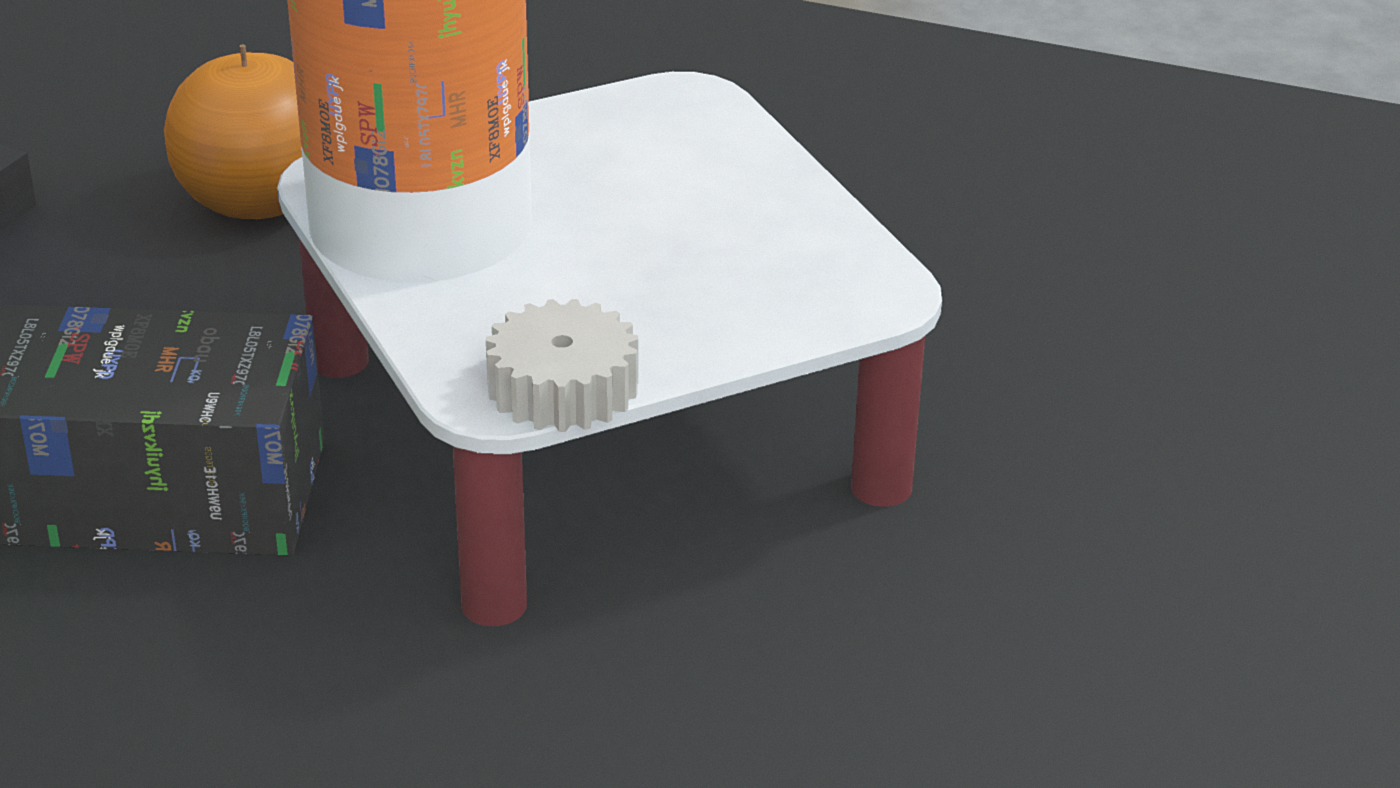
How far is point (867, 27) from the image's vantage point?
1302mm

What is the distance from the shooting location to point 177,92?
1111 mm

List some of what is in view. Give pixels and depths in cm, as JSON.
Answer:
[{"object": "gear", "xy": [562, 364], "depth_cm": 85.3}]

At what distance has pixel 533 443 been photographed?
85.6 centimetres

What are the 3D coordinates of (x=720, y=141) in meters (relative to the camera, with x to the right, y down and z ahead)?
(0.009, -0.106, 1.018)

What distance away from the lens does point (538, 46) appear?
1279mm

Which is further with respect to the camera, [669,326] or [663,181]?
[663,181]

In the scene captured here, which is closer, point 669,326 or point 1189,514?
point 669,326

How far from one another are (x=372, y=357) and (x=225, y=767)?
249mm

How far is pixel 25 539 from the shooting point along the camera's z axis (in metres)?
0.941

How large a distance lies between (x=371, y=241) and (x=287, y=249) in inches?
8.13

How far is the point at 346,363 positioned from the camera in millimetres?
1033

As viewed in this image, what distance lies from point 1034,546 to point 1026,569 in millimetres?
15

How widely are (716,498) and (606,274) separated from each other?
0.345ft

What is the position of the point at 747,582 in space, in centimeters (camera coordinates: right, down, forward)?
(1.8, 7.2, 93.3)

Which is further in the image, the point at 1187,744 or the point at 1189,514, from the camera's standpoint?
the point at 1189,514

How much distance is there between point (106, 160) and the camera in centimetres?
117.8

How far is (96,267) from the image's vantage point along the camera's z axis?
3.616 ft
